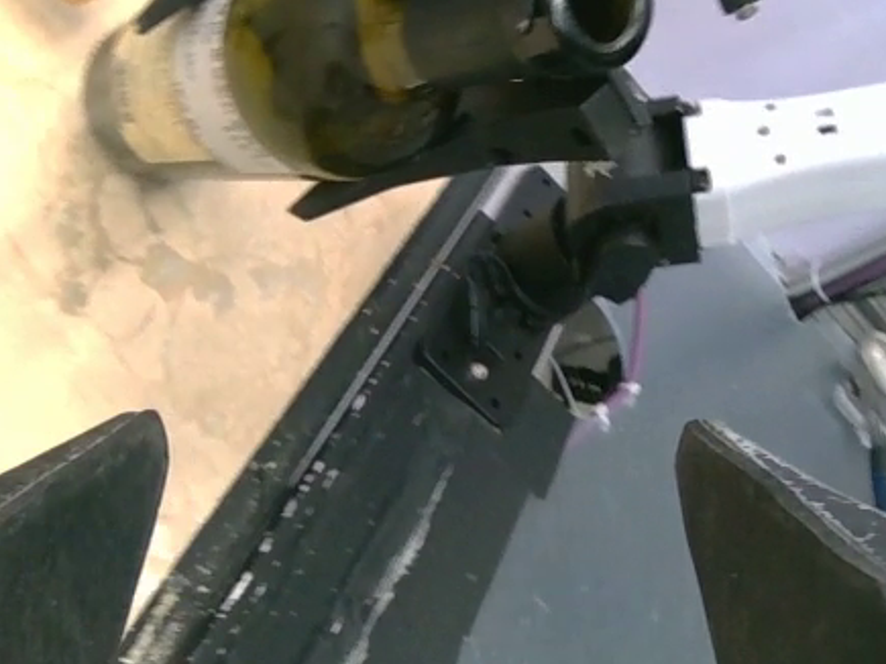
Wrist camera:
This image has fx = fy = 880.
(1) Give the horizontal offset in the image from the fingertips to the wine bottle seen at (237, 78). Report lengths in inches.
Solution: left: 2.2 in
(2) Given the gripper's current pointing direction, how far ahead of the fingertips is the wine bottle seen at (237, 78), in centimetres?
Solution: about 12.8 cm
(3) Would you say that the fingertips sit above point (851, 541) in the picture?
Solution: yes
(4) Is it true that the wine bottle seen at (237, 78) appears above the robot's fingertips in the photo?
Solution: yes
